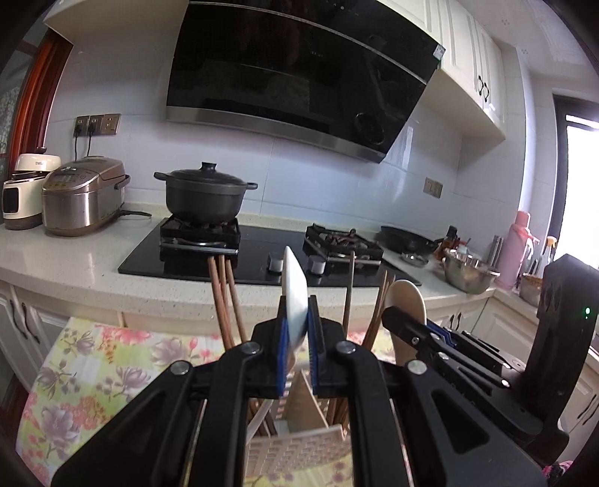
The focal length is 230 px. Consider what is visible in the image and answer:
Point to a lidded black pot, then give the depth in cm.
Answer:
[204, 194], 51.1 cm

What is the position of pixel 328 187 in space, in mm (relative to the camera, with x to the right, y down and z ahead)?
(133, -266, 1007)

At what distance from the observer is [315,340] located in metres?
0.09

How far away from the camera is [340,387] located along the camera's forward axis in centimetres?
6.8

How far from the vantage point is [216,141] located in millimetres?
794

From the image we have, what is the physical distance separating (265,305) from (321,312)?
0.380 feet

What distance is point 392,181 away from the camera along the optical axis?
1101mm

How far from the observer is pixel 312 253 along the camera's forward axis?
0.71 metres

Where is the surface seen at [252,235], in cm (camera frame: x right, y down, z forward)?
(-15.4, -3.8, 76.1)

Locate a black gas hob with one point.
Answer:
[262, 259]

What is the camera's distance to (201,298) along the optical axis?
0.37m

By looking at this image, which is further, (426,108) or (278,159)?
(426,108)

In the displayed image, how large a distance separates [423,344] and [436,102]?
51.72 inches

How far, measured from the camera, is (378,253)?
2.399 feet

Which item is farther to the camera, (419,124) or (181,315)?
(419,124)

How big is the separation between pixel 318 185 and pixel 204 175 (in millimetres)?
570

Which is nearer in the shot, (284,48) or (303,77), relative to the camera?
(284,48)

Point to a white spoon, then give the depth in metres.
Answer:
[294, 288], 0.114 metres

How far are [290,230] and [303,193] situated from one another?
0.17 meters

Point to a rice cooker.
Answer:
[82,198]

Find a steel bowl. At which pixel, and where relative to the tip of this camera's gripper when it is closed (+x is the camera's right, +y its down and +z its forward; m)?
(468, 271), offset (0.584, 0.051, 0.509)

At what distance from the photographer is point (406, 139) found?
41.18 inches
